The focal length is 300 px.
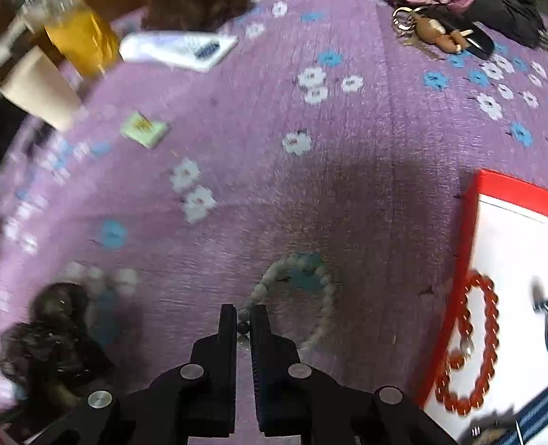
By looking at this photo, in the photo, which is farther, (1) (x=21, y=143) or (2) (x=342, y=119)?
(1) (x=21, y=143)

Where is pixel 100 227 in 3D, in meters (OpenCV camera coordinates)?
(-0.141, 0.003, 0.212)

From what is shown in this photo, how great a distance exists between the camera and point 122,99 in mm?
280

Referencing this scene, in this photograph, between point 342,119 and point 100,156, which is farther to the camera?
point 100,156

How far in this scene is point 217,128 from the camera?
0.728ft

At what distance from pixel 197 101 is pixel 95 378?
23.3cm

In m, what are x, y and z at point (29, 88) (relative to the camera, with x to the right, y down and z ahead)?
(-0.274, -0.163, 0.226)

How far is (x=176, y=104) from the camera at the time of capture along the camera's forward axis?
24.7 cm

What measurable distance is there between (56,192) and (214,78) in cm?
20.3

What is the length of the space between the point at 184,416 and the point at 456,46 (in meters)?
0.31

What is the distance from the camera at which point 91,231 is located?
0.21 m

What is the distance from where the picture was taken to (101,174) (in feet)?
0.78

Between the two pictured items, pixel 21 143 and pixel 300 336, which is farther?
pixel 21 143

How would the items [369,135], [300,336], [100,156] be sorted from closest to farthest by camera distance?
1. [300,336]
2. [369,135]
3. [100,156]

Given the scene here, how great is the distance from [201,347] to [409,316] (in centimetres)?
11.0

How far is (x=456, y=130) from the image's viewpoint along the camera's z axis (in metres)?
0.17

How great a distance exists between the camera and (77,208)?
229mm

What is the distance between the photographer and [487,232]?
135mm

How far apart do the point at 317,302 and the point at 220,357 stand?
81 mm

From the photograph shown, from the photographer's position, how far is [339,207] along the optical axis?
174 millimetres

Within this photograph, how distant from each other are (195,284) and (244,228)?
0.05 meters

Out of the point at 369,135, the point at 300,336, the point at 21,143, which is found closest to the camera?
the point at 300,336

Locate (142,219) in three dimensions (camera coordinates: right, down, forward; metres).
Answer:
(-0.098, -0.003, 0.204)
